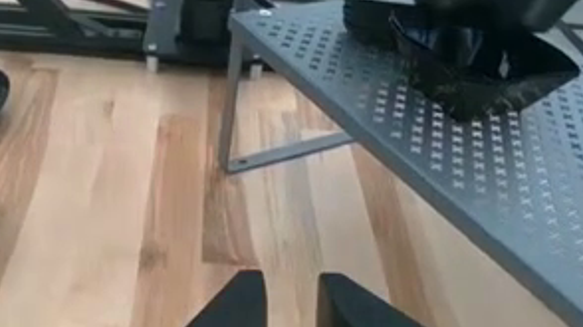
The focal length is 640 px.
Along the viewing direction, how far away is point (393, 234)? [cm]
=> Roughly 50.8 cm from the viewpoint.
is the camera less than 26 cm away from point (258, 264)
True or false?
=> False.
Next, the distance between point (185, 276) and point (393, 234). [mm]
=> Roughly 169 mm in a straight line.
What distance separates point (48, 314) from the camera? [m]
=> I'd estimate 0.391 m.
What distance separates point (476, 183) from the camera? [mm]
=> Around 336 mm.
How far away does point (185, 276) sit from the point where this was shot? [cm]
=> Estimated at 43.7 cm.
